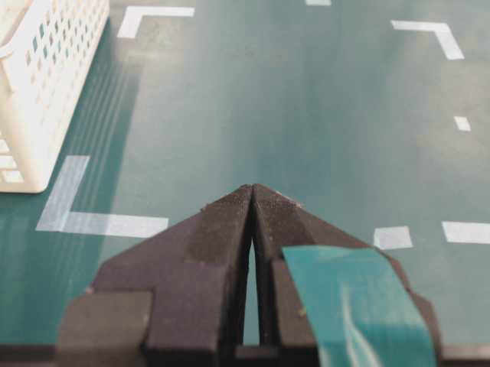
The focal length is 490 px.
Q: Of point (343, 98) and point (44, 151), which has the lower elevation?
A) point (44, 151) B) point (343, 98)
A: B) point (343, 98)
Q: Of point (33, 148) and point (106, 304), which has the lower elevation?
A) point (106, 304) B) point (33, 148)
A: B) point (33, 148)
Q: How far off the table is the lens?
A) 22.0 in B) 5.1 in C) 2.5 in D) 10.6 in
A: D) 10.6 in
